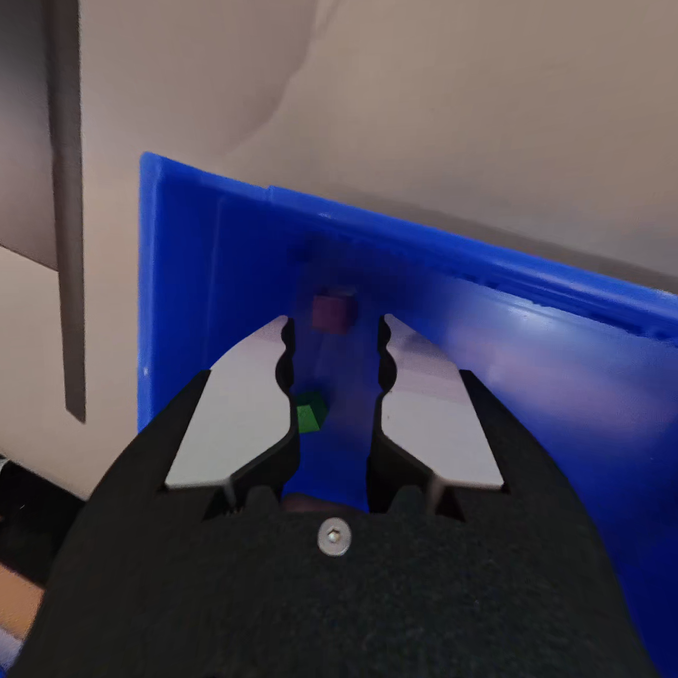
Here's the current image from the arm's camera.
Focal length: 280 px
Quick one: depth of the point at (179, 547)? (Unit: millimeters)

Around 47 millimeters

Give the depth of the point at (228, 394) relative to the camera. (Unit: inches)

Around 3.3 inches

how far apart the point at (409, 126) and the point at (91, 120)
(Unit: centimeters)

Around 19.7 centimeters

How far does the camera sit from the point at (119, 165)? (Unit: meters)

Around 0.185 meters

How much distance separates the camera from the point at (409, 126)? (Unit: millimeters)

Around 141 millimeters

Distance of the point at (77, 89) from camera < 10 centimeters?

No

